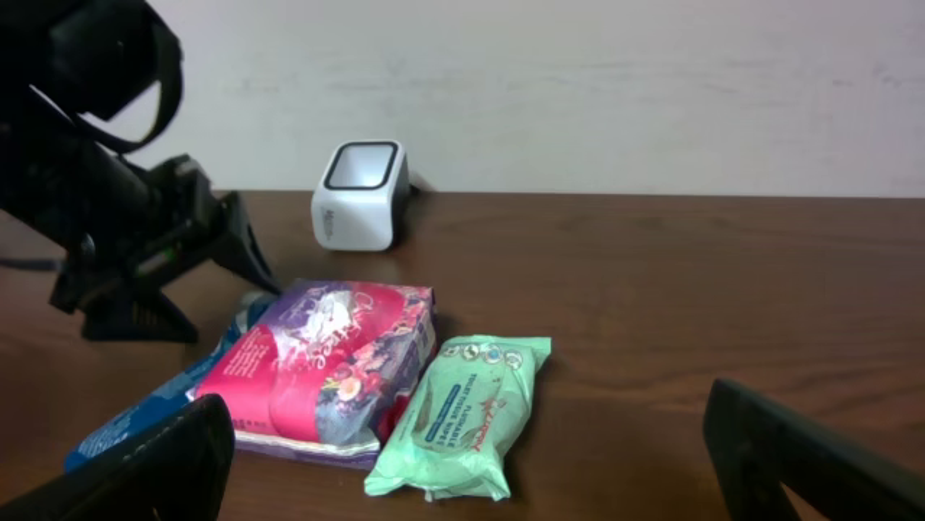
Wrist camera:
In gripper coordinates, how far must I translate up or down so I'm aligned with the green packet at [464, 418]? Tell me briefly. You'd move 122mm down.
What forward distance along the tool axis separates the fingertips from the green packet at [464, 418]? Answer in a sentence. The fingertips would come level with the green packet at [464, 418] after a forward move of 133mm.
